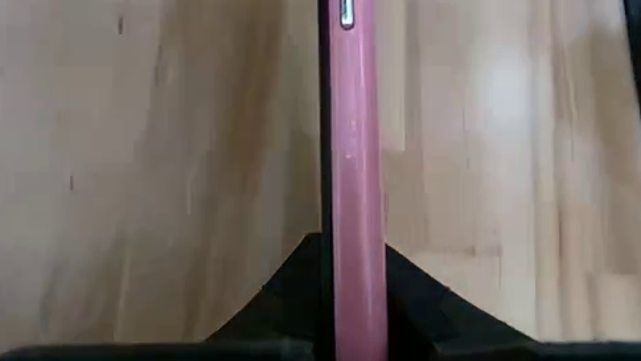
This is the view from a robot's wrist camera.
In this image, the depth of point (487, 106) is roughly 168 millimeters.
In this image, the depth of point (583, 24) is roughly 204 millimeters.
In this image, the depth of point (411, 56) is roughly 158 millimeters.
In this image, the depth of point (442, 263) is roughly 145 millimeters.
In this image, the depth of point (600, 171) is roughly 187 millimeters.
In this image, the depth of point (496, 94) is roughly 172 millimeters.
